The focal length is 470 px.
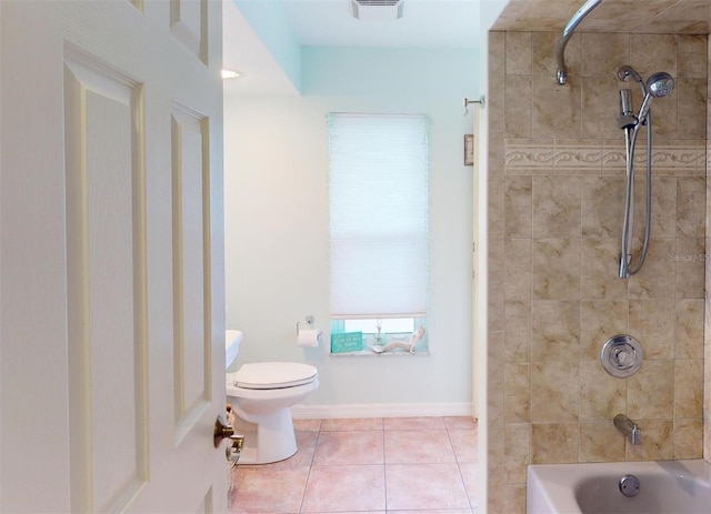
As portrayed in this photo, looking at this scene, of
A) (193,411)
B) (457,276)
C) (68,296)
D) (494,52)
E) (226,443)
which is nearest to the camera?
(68,296)

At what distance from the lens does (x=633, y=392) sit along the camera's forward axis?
167cm

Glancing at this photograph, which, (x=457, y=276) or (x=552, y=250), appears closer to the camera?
(x=552, y=250)

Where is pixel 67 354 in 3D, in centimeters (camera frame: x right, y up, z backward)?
(-30, -10, -49)

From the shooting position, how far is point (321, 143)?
311 cm

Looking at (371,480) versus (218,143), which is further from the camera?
(371,480)

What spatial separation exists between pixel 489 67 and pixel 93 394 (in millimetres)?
1547

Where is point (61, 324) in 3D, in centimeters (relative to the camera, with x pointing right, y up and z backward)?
(-30, -7, -48)

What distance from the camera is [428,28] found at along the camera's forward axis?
2.79m

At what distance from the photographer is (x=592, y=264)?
165 cm

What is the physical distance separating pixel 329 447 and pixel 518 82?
222cm

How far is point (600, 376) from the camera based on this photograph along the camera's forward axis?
5.49ft

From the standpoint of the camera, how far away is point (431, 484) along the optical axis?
238 centimetres

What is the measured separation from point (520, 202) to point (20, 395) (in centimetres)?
154

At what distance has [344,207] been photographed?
3117mm

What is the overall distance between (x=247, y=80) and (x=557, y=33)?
176cm

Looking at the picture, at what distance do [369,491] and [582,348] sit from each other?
51.6 inches

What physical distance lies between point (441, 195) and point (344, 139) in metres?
0.74

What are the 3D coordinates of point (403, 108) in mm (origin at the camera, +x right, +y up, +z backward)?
(321, 988, -3113)

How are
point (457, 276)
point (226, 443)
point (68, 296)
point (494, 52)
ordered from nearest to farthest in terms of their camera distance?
point (68, 296) < point (226, 443) < point (494, 52) < point (457, 276)

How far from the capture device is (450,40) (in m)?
2.98

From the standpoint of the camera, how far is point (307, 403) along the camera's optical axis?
10.5 feet

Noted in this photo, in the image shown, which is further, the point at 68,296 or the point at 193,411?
the point at 193,411
